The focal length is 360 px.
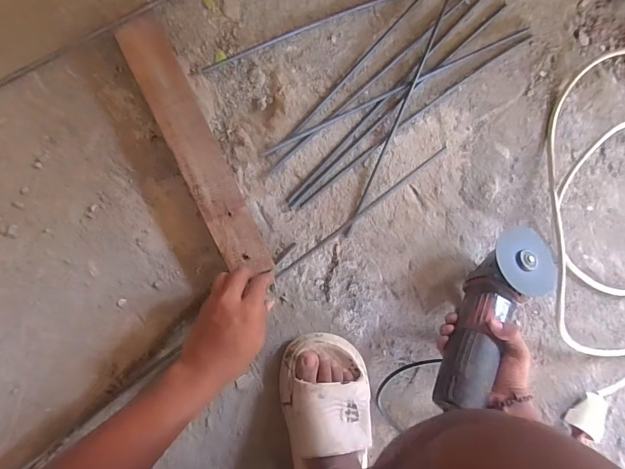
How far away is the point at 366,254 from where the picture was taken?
535 millimetres

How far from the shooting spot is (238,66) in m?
0.504

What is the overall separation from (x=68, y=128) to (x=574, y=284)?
2.567 ft

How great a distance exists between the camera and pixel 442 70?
21.91 inches

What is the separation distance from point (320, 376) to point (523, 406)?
25.0 centimetres

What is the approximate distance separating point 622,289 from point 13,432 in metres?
0.917

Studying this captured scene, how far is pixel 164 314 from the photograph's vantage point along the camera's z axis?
1.563ft

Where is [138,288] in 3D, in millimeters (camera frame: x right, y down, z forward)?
(-230, 71, 471)

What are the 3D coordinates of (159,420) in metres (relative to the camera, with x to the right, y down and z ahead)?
(-0.147, 0.178, 0.342)

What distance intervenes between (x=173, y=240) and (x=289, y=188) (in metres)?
0.174

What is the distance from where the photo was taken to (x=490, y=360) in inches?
18.06

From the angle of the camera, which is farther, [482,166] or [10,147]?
[482,166]

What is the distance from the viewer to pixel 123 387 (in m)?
0.452

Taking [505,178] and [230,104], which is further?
[505,178]

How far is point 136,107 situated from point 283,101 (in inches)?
7.80

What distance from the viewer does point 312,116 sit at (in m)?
0.520

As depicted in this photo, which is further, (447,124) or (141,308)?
(447,124)

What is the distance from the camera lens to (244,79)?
0.506 metres

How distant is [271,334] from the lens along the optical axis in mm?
506

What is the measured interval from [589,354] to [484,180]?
1.072 feet

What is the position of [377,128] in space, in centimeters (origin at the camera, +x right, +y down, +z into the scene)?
(9.6, -15.6, 53.7)
